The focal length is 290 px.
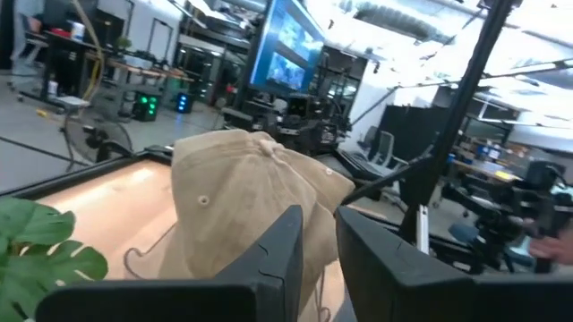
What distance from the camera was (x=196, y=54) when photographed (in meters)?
5.750

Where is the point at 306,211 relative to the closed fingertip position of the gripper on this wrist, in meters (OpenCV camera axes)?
(0.006, 0.025, 0.160)

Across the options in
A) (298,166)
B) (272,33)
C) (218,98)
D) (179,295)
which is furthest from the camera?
(218,98)

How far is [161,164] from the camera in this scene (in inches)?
29.82

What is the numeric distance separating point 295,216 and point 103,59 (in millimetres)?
5427

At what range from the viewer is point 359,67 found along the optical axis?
538.5cm

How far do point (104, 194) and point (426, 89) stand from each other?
5671 mm

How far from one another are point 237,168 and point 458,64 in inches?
229.43

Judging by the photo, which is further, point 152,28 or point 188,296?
point 152,28

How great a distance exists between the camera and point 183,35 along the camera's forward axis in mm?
5673

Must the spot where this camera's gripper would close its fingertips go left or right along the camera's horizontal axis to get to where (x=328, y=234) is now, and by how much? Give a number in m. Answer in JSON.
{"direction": "right", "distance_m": 0.028}

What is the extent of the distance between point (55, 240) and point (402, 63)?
5.882 meters

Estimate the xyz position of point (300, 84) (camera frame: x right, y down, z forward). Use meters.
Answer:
(0.065, -0.453, 1.653)

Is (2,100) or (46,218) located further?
(2,100)

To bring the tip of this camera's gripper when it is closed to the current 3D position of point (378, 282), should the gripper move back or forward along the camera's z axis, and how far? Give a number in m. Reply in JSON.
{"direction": "back", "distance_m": 0.043}

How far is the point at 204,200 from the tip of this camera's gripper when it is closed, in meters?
0.145

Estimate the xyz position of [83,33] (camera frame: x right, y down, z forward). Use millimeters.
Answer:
(-2872, -1827, 4011)

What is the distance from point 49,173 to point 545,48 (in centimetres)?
613.8

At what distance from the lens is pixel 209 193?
23.1cm

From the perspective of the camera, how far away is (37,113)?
3.722 meters

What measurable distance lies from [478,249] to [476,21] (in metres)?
4.786

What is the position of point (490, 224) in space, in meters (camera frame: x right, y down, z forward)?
(0.560, 0.167, 0.799)

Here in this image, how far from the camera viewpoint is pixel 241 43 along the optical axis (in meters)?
5.844

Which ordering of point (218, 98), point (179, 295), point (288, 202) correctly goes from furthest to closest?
point (218, 98) → point (288, 202) → point (179, 295)

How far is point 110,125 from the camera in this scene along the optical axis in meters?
2.482

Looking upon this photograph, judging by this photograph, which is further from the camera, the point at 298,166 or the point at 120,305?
the point at 298,166

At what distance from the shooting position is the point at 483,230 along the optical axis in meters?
0.821
